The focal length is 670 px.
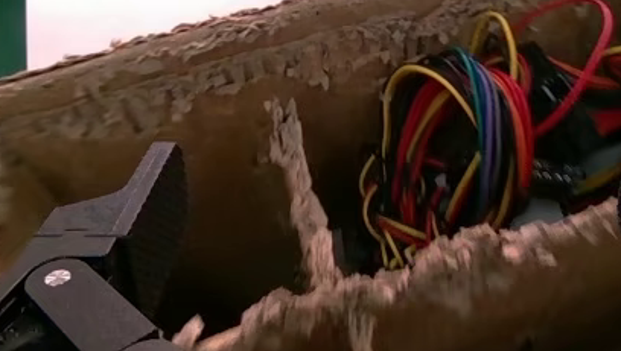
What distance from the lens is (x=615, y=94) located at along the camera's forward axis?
0.26 m

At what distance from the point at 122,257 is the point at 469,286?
11.9 cm

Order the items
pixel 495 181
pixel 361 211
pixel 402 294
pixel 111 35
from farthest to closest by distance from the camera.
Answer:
pixel 111 35 > pixel 361 211 > pixel 495 181 > pixel 402 294

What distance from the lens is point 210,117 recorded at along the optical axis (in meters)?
0.25

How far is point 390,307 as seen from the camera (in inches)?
7.89

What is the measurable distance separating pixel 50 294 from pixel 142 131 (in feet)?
0.50

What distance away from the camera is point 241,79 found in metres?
0.24

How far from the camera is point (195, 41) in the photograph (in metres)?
0.23

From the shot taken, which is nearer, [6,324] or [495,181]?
[6,324]

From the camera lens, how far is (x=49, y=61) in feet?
2.04

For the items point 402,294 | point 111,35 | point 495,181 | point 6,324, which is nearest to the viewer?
point 6,324

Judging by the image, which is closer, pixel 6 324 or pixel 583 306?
pixel 6 324

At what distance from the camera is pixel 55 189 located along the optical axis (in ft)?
0.83

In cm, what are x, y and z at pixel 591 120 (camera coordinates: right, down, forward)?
(11.2, -2.2, 25.5)

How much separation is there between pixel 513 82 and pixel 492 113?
0.047ft

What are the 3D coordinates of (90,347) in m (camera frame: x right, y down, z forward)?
(-0.027, 0.021, 0.087)

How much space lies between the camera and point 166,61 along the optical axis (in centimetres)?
22.9

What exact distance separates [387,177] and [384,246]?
1.12 inches

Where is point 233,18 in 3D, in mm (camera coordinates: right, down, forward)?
(-26, -54, 228)

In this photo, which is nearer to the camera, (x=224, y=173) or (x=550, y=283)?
(x=550, y=283)

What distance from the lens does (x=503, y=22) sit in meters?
0.23

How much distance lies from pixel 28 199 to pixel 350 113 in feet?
0.40

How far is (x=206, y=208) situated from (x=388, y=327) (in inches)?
4.16
